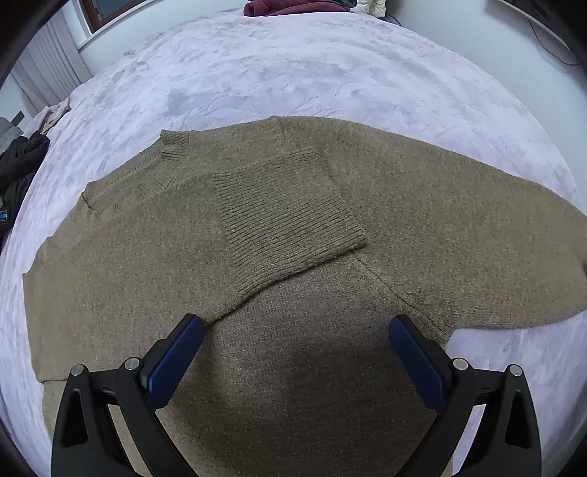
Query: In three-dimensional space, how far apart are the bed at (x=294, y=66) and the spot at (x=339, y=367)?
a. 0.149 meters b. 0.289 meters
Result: b. 0.289 meters
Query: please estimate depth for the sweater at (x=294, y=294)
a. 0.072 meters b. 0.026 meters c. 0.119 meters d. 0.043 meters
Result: c. 0.119 meters
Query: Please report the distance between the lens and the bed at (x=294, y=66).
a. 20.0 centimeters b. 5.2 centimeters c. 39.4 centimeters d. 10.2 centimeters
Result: a. 20.0 centimeters
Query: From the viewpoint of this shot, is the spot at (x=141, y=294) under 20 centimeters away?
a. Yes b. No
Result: a. Yes
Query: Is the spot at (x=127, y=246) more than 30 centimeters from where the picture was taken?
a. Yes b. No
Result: b. No
